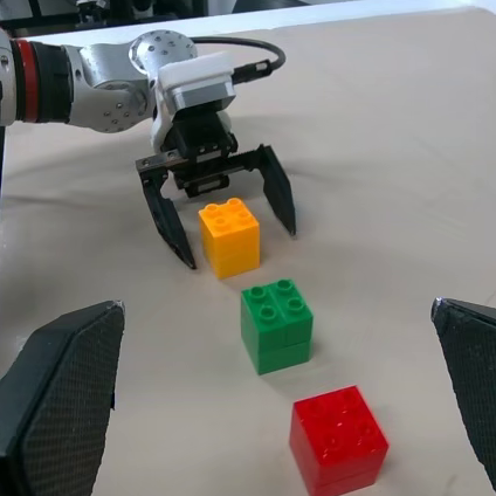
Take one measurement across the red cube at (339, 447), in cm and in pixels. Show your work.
True span ~ 4.5 cm
Edges: (322, 394), (354, 490)
Span in the image = sqrt((354 - 322)**2 + (490 - 394)**2) = 101 px
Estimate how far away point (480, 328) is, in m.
0.08
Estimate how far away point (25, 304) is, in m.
0.30
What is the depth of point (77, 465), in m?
0.07
